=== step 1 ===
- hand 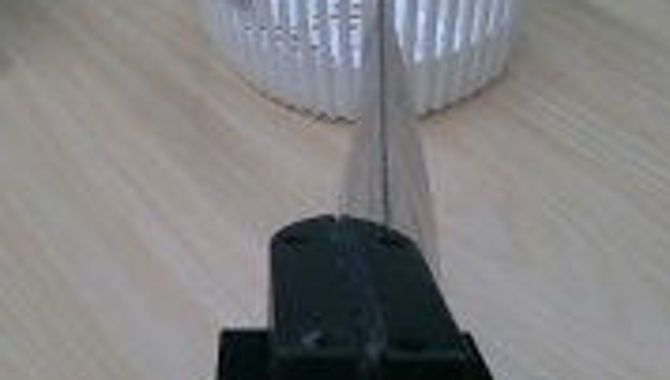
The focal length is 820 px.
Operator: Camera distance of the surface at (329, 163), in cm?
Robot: Looks like 32.4 centimetres.
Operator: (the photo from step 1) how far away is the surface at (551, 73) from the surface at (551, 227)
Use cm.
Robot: About 8.9 centimetres.
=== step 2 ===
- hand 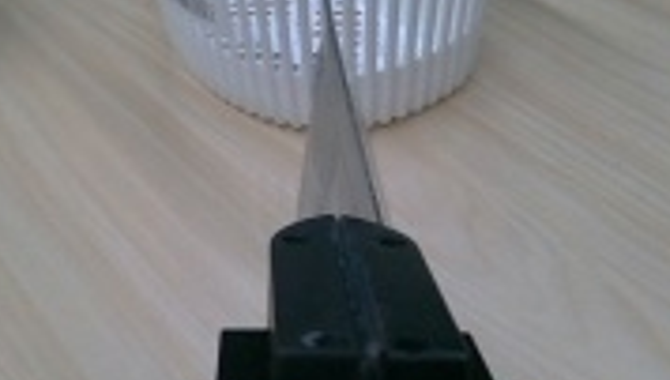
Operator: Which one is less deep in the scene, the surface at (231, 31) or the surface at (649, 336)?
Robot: The surface at (649, 336) is closer.
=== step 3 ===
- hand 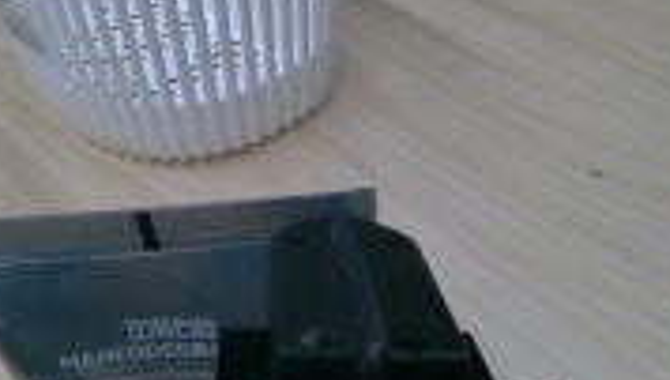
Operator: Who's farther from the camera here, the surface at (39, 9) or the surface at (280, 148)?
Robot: The more distant is the surface at (280, 148).
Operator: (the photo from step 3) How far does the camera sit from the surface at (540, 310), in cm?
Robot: Depth: 26.5 centimetres.
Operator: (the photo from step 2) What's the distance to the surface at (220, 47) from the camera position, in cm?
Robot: Roughly 32.0 centimetres.
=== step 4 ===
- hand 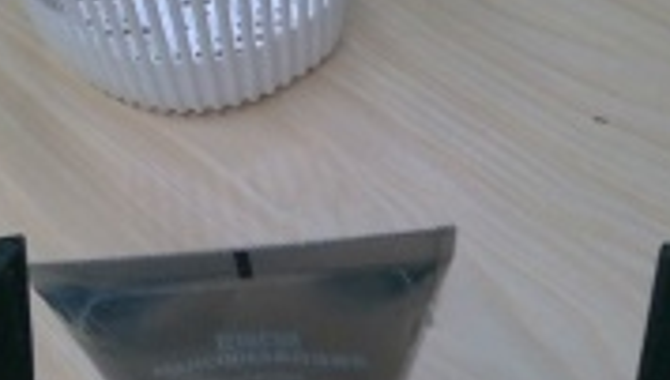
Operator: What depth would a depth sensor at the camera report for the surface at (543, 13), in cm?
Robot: That's 35.6 centimetres.
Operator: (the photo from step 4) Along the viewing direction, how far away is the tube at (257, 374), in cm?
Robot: Estimated at 12.9 centimetres.
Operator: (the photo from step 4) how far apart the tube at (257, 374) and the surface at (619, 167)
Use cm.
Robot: Roughly 21.3 centimetres.
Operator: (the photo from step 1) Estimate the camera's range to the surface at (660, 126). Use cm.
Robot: Around 33.2 centimetres.
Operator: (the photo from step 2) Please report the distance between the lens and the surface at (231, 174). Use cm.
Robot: 32.1 centimetres, roughly.
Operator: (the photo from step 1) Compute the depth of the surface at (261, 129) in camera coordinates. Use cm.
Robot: 33.9 centimetres, roughly.
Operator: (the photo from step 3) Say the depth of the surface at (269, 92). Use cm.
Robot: It's about 30.4 centimetres away.
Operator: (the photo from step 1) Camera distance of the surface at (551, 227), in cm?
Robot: Its depth is about 29.6 centimetres.
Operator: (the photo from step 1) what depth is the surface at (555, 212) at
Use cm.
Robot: That's 30.2 centimetres.
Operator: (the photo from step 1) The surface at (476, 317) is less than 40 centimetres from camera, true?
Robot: Yes
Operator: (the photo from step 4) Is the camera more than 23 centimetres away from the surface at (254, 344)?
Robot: No
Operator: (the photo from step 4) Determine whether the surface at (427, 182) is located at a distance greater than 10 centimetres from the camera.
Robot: Yes
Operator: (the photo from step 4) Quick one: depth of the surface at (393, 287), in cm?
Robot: 12.1 centimetres or so.
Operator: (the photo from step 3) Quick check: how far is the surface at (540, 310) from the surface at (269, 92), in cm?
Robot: About 12.3 centimetres apart.
